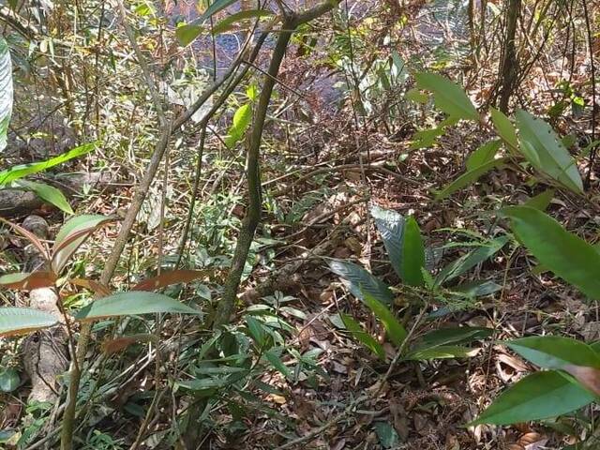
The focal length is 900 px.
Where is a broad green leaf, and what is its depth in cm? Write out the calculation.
Location: (132, 306)
Opposite edges: (77, 311), (200, 311)
Size in the image = 200 − 77 = 123 px
True size ≈ 18.9 cm
Distance from the camera = focal length × true size ÷ size in the image = 900 × 18.9 ÷ 123 = 138.3 cm
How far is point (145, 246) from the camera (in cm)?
273.6
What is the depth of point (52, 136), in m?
3.234
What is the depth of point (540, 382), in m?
1.482
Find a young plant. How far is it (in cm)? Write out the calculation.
Location: (417, 281)
Opposite edges: (372, 214), (475, 349)
Size in the image = √((475 − 372)² + (349 − 214)²) = 170 px
True size ≈ 42.8 cm
Distance from the camera = focal length × true size ÷ size in the image = 900 × 42.8 ÷ 170 = 226.6 cm
